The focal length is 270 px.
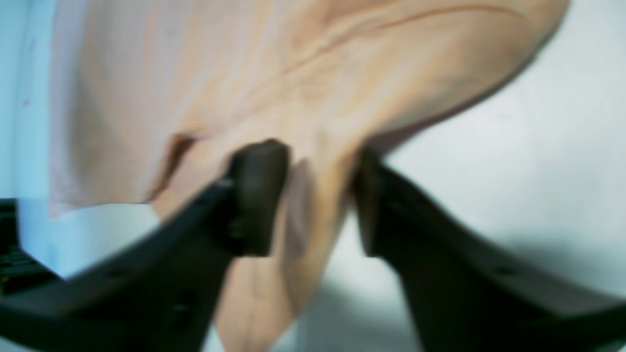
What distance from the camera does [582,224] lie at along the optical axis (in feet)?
0.30

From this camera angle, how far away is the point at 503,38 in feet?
0.30

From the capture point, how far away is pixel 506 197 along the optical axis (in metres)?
0.10

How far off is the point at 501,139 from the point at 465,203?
0.091 ft

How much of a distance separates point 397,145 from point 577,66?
6.4 cm

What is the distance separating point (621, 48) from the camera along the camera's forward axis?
0.08 meters

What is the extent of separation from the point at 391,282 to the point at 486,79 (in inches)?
3.67

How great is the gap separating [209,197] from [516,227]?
111mm

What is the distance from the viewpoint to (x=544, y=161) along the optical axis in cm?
9.5

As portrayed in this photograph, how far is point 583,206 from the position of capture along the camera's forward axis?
90 millimetres

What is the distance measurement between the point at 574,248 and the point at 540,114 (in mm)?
48

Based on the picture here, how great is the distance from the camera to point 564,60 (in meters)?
0.09

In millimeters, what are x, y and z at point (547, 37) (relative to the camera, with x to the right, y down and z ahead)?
(82, -49, 93)

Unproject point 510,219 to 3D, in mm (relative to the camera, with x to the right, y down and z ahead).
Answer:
(75, 16, 101)

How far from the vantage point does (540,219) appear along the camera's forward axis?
0.316 feet

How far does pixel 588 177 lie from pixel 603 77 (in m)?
0.03

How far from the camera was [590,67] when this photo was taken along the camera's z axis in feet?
0.29

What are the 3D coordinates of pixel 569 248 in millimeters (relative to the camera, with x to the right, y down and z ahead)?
(89, 25, 92)
